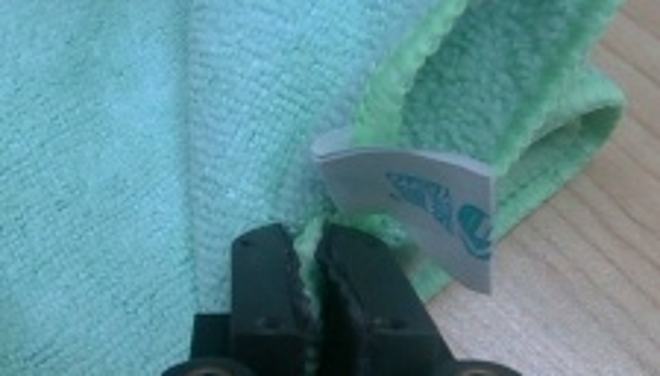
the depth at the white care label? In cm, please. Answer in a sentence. The camera is 8.5 cm from the white care label.
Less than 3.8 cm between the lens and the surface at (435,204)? No
